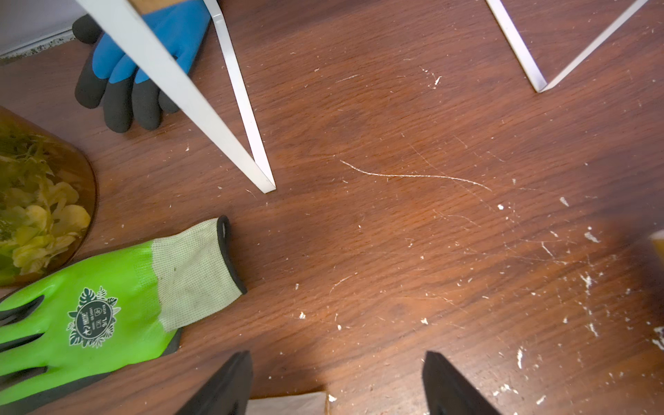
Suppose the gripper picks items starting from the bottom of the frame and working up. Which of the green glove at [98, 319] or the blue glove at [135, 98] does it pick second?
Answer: the blue glove
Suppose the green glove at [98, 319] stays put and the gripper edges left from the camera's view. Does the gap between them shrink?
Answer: yes
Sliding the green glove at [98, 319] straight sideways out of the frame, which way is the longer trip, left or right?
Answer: right
